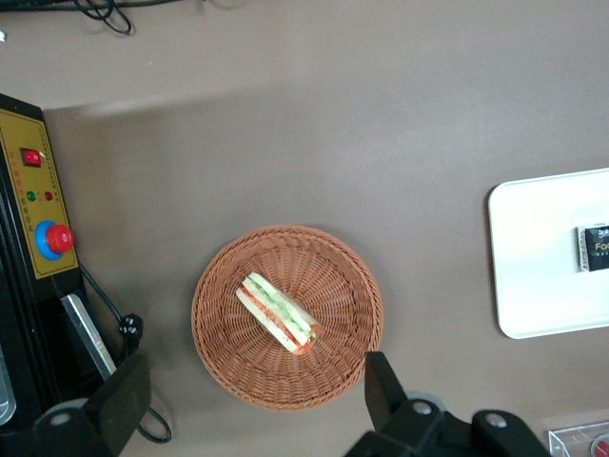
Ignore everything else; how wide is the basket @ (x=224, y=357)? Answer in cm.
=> It measures about 29.4 cm.
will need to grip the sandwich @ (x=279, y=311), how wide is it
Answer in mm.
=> 54 mm wide.
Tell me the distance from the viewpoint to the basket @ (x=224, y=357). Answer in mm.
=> Looks like 592 mm.
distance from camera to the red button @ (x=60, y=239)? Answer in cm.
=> It's 53.7 cm away.
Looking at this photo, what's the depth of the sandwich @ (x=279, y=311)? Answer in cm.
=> Its depth is about 52.5 cm.
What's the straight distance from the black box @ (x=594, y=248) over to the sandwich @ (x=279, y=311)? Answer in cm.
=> That's roughly 52.1 cm.
